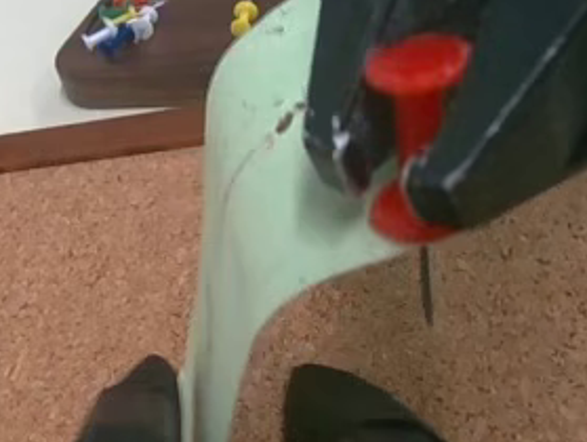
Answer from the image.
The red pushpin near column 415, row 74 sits 60 mm from the camera.
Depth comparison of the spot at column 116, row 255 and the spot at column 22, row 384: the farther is the spot at column 116, row 255.
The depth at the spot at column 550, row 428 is 147 mm.
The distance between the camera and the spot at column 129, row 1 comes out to 317 mm.
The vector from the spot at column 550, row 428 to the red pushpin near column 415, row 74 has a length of 104 mm.
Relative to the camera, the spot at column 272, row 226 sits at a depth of 78 mm.
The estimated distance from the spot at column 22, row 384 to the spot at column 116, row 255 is 43 mm.
